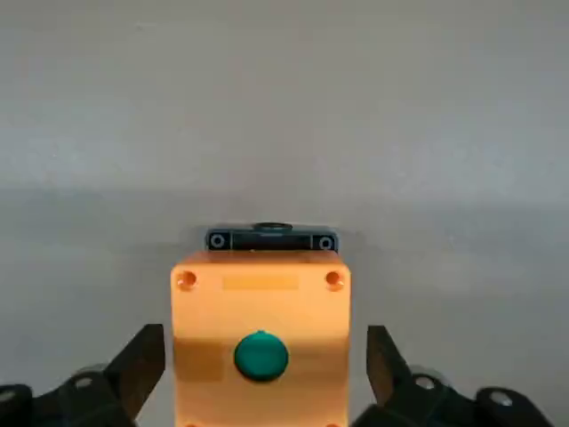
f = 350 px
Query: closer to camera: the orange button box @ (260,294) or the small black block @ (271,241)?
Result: The orange button box.
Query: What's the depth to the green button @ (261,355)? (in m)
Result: 0.132 metres.
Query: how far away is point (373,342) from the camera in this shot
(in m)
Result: 0.125 metres.
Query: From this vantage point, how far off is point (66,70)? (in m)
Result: 0.202 metres.
